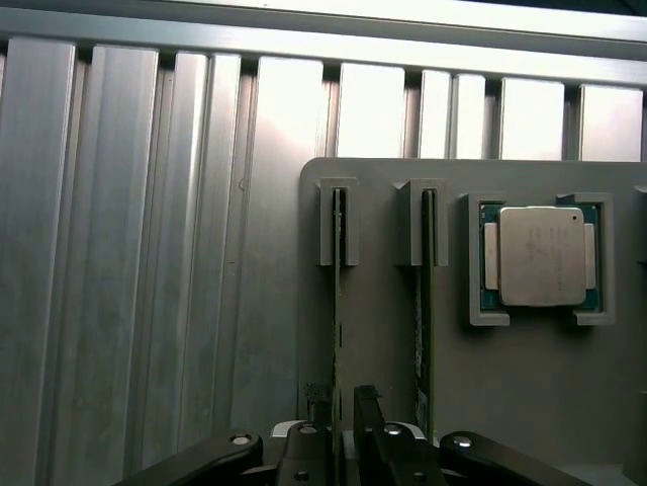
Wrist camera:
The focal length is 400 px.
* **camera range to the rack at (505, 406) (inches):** 7.1
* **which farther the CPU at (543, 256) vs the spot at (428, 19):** spot at (428, 19)
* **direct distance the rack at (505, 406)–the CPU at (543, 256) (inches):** 2.8
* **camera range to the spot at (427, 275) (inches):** 6.4
